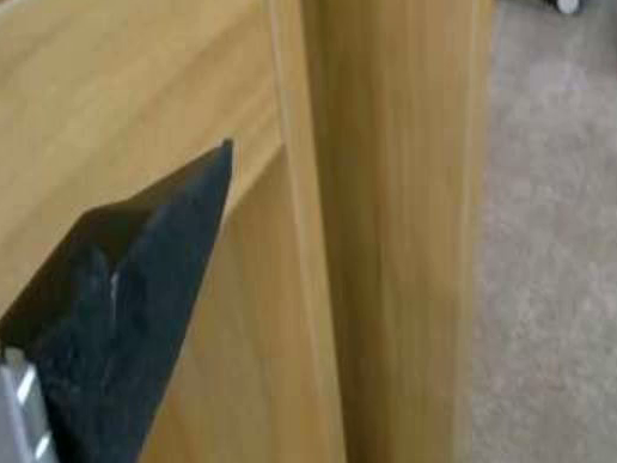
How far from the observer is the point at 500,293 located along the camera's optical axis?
0.735m

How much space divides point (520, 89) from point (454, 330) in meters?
0.729

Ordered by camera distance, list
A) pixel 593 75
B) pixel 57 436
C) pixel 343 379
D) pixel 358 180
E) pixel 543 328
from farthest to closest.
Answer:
1. pixel 593 75
2. pixel 543 328
3. pixel 343 379
4. pixel 358 180
5. pixel 57 436

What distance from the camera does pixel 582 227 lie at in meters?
0.784

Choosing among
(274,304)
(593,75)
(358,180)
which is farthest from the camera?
(593,75)

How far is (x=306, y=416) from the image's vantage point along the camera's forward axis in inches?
12.48

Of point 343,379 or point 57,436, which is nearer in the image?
point 57,436

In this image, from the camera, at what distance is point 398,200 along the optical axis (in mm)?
341

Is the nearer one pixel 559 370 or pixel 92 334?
pixel 92 334

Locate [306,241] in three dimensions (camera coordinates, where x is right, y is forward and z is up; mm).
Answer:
(0, 252, -3)

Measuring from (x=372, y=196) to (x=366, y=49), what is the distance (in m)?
0.075

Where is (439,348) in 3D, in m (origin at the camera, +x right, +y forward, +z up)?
(0.089, 0.390, -0.060)

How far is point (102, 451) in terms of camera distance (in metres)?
0.089

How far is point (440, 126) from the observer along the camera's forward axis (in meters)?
0.300

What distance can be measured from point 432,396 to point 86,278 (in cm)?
36.1

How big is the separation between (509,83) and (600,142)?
193 millimetres

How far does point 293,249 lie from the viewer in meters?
0.252

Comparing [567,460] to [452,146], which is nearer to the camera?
[452,146]

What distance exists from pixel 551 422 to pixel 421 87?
1.463 ft

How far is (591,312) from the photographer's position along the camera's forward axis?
0.700 metres

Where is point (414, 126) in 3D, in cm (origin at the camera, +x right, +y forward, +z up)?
(5.8, 31.0, 4.3)

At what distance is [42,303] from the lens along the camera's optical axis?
0.089 m

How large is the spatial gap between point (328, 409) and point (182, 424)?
13.8cm
